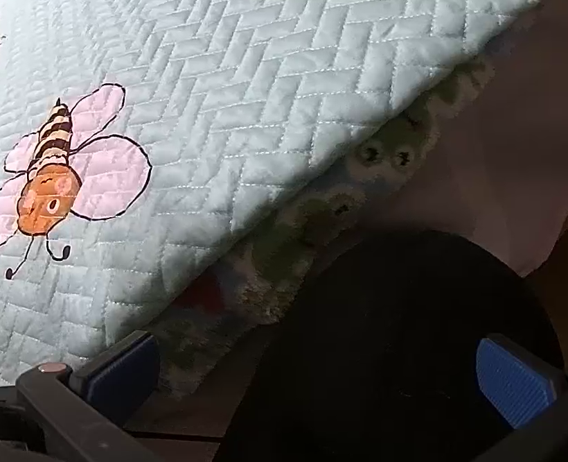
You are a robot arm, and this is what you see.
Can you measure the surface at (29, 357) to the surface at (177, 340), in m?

0.099 metres

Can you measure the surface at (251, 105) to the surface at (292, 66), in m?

0.028 metres

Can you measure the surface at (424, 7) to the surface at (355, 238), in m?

0.117 metres

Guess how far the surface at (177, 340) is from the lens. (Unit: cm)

24.9 centimetres

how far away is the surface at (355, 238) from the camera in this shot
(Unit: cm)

24.6 centimetres

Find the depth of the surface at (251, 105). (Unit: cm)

25.2 centimetres

